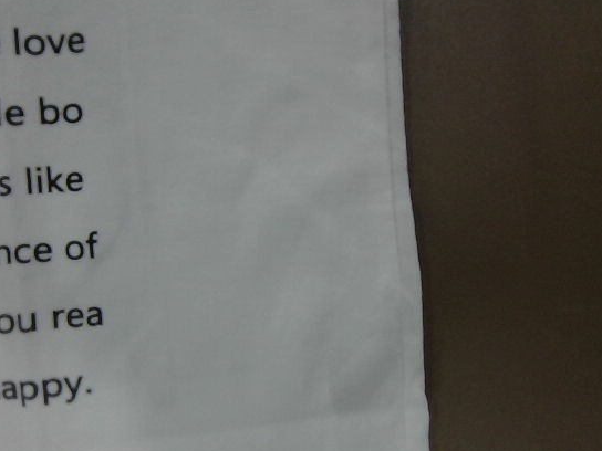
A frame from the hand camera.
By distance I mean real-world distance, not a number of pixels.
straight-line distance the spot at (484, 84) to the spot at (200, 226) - 10.7 centimetres
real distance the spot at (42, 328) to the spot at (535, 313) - 16.8 centimetres
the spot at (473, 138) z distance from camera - 17.4 centimetres
